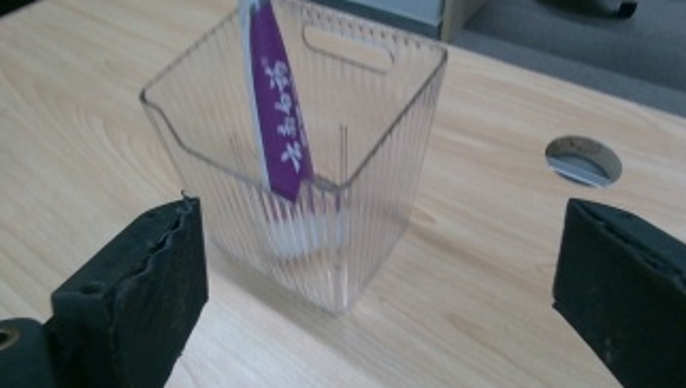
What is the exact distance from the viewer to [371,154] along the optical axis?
0.558 feet

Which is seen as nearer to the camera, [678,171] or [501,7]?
[678,171]

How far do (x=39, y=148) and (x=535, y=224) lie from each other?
0.350m

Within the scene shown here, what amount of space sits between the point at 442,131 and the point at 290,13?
0.498 feet

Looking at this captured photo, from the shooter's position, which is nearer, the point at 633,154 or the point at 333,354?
the point at 333,354

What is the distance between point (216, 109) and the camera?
0.245 metres

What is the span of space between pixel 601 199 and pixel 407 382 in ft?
0.577

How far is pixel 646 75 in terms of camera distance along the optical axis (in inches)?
54.49

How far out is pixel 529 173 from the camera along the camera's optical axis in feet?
1.019

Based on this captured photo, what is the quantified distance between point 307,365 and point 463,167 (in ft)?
0.552

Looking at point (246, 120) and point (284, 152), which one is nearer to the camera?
point (284, 152)

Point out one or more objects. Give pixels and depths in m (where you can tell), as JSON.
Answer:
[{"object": "clear ribbed container", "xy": [318, 195]}, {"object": "white-and-purple tube", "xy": [278, 107], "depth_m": 0.222}, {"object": "table", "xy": [531, 363], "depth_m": 0.226}]

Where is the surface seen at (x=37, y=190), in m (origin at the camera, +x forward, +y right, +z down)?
(0.309, -0.207, -0.002)

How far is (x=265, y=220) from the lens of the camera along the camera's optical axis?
0.208 m

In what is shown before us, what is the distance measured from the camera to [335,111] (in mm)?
264

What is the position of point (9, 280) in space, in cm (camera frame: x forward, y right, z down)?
(26.4, -19.2, 5.0)

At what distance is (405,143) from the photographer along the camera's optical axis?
20.0cm

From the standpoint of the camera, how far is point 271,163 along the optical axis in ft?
0.765
